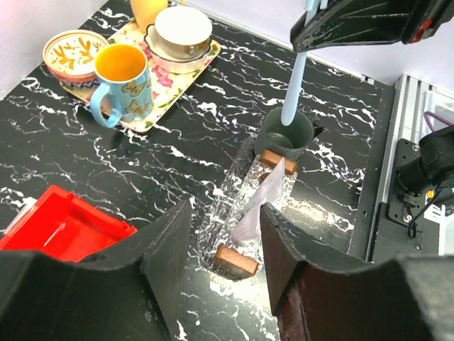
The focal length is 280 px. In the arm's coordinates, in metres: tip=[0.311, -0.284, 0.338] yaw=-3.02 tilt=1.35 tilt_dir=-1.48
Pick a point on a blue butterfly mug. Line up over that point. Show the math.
Blue butterfly mug: at (122, 70)
Going straight down, the gripper lands at: (200, 280)
Error right in the image ≈ -0.162 m
Error up in the image ≈ 0.340 m
Image right, in the arm's axes = (cos(yaw), sin(yaw)) = (cos(-3.02), sin(-3.02)) = (-0.993, -0.121)
Image up, in the arm's axes = (-sin(yaw), cos(yaw)) = (0.121, -0.993)
Move = error right * image right + error up * image up = -0.162 * (-0.993, -0.121) + 0.340 * (0.121, -0.993) = (0.202, -0.318) m
Target = tip + move = (0.311, -0.284) + (0.202, -0.318) = (0.513, -0.602) m
Length of the move = sqrt(0.202^2 + (-0.318)^2) = 0.377 m
Lined up before moving (within 0.02 m)? 0.377 >= 0.02, so no
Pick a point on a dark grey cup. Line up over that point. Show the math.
Dark grey cup: at (287, 141)
Going straight down, the gripper lands at: (200, 280)
Error right in the image ≈ 0.159 m
Error up in the image ≈ 0.261 m
Image right, in the arm's axes = (cos(yaw), sin(yaw)) = (cos(-3.02), sin(-3.02)) = (-0.993, -0.121)
Image up, in the arm's axes = (-sin(yaw), cos(yaw)) = (0.121, -0.993)
Move = error right * image right + error up * image up = 0.159 * (-0.993, -0.121) + 0.261 * (0.121, -0.993) = (-0.126, -0.278) m
Target = tip + move = (0.311, -0.284) + (-0.126, -0.278) = (0.185, -0.562) m
Length of the move = sqrt((-0.126)^2 + (-0.278)^2) = 0.305 m
Lined up before moving (within 0.02 m)? 0.305 >= 0.02, so no
